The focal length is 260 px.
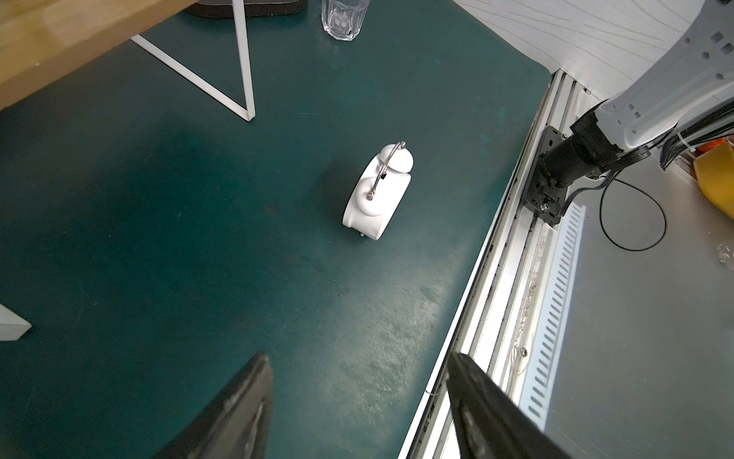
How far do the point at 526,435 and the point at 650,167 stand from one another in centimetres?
79.0

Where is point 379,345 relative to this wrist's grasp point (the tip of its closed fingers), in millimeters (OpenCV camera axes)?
(19, 79, 193)

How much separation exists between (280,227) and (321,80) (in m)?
0.230

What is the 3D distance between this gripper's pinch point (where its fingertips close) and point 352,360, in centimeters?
20.1

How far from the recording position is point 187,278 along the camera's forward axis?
0.260 m

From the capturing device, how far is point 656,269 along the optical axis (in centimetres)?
45.4

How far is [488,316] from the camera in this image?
1.094 ft

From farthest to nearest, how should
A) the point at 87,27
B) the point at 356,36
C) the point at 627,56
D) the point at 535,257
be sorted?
the point at 627,56 → the point at 356,36 → the point at 535,257 → the point at 87,27

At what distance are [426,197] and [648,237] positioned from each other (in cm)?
45.7

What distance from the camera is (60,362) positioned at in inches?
8.48

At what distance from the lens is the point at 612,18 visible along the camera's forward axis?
1.644 feet

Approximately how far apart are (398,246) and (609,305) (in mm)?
352

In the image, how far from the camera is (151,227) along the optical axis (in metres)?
0.267

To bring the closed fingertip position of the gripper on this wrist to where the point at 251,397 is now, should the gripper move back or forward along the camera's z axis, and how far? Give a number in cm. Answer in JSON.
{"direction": "back", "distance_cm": 1.8}

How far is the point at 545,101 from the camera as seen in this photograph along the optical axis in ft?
1.788

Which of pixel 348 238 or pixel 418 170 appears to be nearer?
pixel 348 238

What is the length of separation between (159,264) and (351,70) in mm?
365

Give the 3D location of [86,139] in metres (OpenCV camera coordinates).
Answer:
(-0.300, -0.084, 0.278)

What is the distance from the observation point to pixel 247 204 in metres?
0.302

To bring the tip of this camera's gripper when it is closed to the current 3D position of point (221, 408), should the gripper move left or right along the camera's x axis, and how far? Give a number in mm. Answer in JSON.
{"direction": "left", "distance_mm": 38}

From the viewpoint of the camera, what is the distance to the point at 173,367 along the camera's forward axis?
23.4cm

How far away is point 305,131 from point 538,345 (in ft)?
1.348

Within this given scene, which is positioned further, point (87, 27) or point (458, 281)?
point (458, 281)

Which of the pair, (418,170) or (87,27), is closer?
(87,27)

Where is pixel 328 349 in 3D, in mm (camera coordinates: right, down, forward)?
(-37, 127, 273)

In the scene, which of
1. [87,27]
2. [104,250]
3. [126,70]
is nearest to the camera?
[87,27]

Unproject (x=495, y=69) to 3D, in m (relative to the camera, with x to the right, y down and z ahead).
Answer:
(0.273, -0.293, 0.528)
